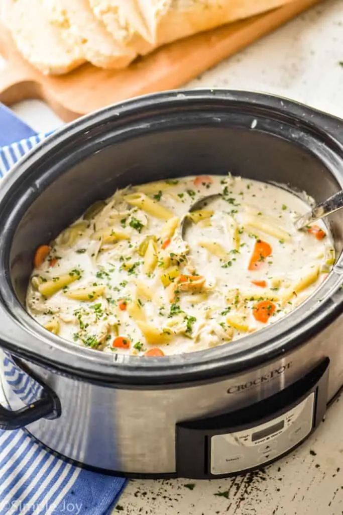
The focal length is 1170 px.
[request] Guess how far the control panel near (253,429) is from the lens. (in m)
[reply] 0.884m, roughly.
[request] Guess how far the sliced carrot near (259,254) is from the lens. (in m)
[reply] 1.026m, roughly.
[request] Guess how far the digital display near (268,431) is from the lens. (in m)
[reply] 0.896m, roughly.
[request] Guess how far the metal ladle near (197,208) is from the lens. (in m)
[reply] 1.084m, roughly.
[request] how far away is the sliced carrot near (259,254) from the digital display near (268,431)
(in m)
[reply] They're about 0.188m apart.
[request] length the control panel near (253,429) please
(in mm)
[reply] It's 128mm long.
